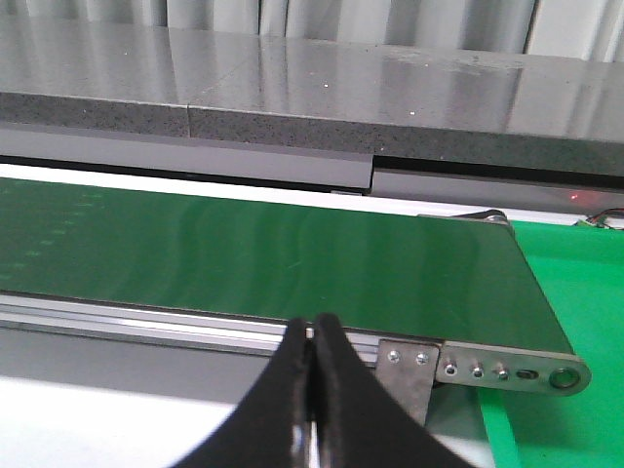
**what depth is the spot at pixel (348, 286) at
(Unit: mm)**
Roughly 312 mm

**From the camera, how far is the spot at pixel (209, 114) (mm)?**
Roughly 559 mm

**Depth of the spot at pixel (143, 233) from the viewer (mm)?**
Roughly 358 mm

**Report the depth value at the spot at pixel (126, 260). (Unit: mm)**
Roughly 325 mm

